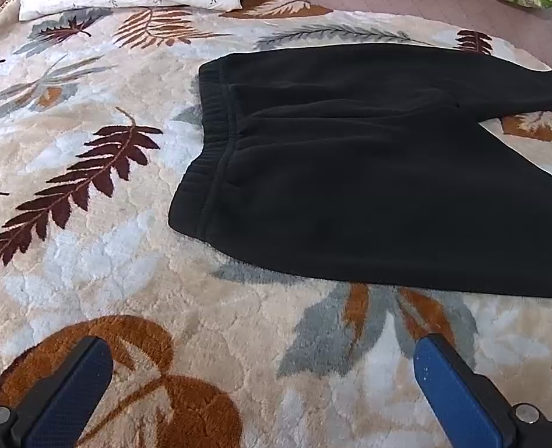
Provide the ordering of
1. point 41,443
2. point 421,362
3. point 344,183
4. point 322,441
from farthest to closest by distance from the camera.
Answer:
point 344,183, point 322,441, point 421,362, point 41,443

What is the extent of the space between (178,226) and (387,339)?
0.134 metres

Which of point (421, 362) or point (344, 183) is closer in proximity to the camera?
point (421, 362)

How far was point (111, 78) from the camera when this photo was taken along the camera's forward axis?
32.7 cm

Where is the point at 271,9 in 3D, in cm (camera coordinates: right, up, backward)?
(-0.4, 32.0, -46.7)

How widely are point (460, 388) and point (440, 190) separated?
7.31 inches

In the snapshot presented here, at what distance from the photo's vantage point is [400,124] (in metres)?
0.271

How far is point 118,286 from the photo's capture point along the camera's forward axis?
7.29 inches

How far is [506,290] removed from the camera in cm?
19.7

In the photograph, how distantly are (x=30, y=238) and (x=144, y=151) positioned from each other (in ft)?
0.353

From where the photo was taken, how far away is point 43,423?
61 millimetres

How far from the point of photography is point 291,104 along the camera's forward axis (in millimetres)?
289

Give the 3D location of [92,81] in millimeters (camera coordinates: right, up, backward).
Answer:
(-192, 153, -324)

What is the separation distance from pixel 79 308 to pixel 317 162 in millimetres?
174

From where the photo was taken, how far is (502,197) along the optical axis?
23.9 cm

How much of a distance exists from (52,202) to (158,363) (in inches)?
5.63

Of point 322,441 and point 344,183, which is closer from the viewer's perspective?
point 322,441

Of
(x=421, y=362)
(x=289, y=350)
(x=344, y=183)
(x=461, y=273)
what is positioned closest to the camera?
(x=421, y=362)

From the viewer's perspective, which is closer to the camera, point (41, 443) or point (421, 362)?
point (41, 443)

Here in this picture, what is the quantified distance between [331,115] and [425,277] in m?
0.150

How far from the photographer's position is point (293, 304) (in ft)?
0.620

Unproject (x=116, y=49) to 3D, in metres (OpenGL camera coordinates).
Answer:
(-0.196, 0.220, -0.379)

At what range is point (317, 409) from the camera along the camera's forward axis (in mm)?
153
